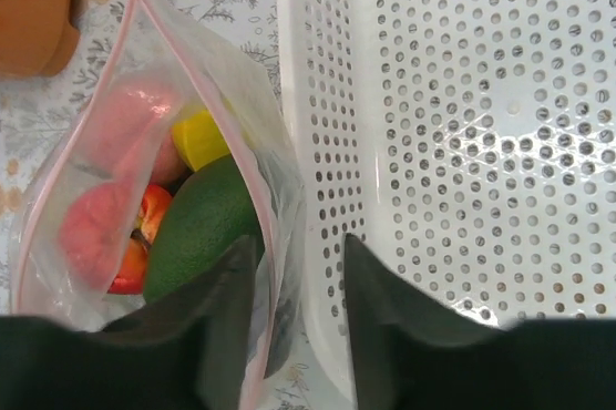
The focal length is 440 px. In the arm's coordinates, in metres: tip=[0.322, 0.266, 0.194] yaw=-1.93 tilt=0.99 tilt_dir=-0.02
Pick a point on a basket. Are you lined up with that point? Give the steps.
Basket: pixel (465, 60)
Where the gripper would land if lowered straight down: (413, 225)
Error right in the picture ≈ 0.036 m
Error up in the picture ≈ 0.110 m
Picture right, in the arm's axes = (cos(yaw), sin(yaw)) = (cos(-1.93), sin(-1.93)) = (-0.352, -0.936)
Picture up, in the arm's axes = (-sin(yaw), cos(yaw)) = (0.936, -0.352)
Move = error right * picture right + error up * picture up = 0.036 * (-0.352, -0.936) + 0.110 * (0.936, -0.352) = (0.090, -0.072) m
New position = tip + move = (0.322, 0.266) + (0.090, -0.072) = (0.412, 0.194) m
Distance to move = sqrt(0.090^2 + (-0.072)^2) = 0.115 m
Lined up (within 0.02 m)? 0.115 >= 0.02, so no
